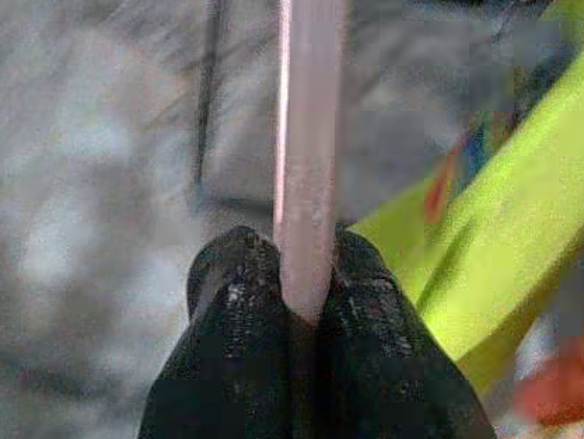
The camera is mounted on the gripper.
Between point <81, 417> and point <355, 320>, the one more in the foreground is point <355, 320>.
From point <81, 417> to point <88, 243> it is 0.267 meters.
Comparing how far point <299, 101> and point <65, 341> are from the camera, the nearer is point <299, 101>.
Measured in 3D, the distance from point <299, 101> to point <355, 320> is 0.027 meters.
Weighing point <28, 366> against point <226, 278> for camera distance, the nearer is point <226, 278>.
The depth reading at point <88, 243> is 0.878 meters.
